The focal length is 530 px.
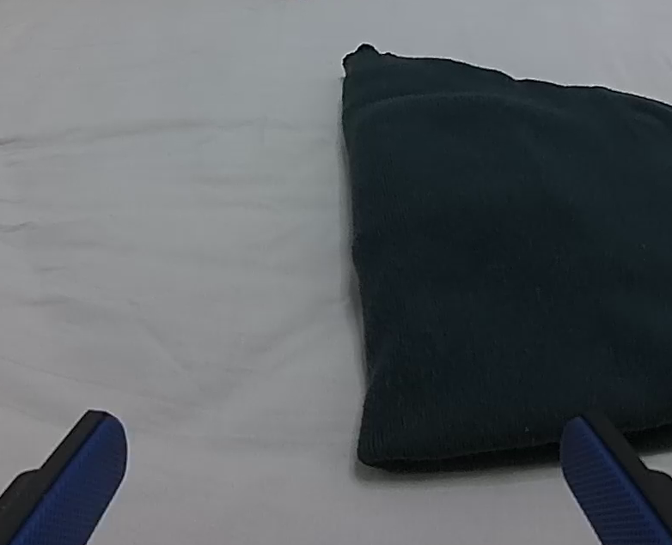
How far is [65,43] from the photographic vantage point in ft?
1.567

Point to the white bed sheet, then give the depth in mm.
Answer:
[84, 215], 291 mm

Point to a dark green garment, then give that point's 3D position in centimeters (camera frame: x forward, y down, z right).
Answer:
(565, 250), at (23.6, -1.0, 11.0)

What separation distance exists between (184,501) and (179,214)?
0.164 metres

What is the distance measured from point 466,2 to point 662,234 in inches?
15.24

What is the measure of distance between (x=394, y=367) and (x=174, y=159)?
0.208 m

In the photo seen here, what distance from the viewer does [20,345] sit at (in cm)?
23.1

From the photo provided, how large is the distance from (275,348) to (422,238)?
0.085 m

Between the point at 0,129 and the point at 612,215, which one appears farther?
the point at 0,129

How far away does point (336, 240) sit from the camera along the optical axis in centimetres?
27.5

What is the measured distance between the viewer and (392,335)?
8.32 inches

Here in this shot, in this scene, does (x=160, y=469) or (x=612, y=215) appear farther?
(x=612, y=215)

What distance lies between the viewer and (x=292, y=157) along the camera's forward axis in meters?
0.321

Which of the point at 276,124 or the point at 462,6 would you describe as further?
the point at 462,6

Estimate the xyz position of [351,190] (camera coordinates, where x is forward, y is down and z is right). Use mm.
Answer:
(283, -44, 9)

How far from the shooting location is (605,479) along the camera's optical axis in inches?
3.60

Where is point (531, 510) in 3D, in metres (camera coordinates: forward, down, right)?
(0.180, 0.093, 0.075)

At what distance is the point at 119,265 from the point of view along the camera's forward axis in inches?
10.39

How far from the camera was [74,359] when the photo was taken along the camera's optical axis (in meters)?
0.226
